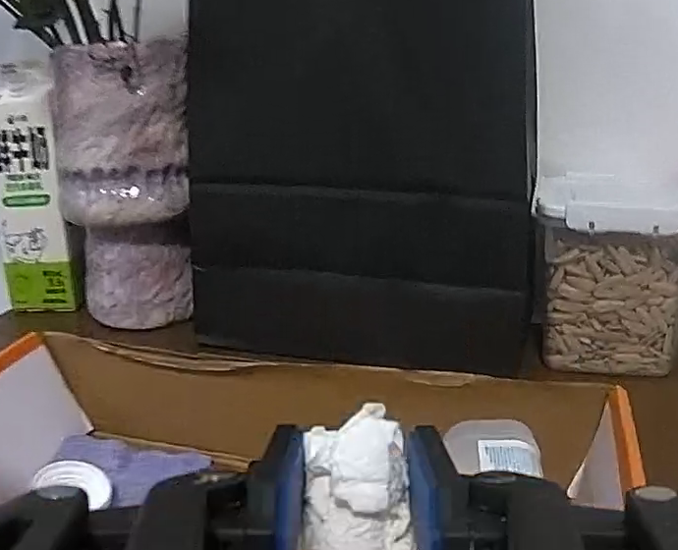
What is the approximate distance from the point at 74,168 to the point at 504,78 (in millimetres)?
343

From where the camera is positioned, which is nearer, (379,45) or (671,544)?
(671,544)

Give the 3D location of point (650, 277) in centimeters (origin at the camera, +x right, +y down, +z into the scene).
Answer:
(21.0, 0.2, 46.2)

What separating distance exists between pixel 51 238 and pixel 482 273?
39.1 centimetres

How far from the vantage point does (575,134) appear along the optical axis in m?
0.555

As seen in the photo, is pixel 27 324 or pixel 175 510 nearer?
pixel 175 510

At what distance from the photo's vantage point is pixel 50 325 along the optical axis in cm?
63.0

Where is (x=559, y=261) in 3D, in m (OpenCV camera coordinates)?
(0.149, -0.009, 0.480)

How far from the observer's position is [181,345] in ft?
1.905

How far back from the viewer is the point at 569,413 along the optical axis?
0.338 m

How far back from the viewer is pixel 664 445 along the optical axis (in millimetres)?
402

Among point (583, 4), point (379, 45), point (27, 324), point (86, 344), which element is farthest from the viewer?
point (27, 324)

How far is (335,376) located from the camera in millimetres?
369

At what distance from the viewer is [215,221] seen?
0.551m

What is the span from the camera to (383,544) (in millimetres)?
118

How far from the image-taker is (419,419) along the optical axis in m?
0.361

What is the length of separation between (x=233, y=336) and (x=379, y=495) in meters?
0.460

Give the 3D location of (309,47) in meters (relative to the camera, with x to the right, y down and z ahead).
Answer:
(-0.021, -0.158, 0.494)

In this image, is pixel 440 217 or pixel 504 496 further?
pixel 440 217

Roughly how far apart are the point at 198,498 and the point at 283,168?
44.5 cm

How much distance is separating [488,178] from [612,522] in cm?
39.9

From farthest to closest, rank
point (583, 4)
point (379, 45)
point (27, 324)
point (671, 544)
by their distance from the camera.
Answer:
point (27, 324) → point (583, 4) → point (379, 45) → point (671, 544)

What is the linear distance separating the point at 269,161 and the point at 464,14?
0.175m
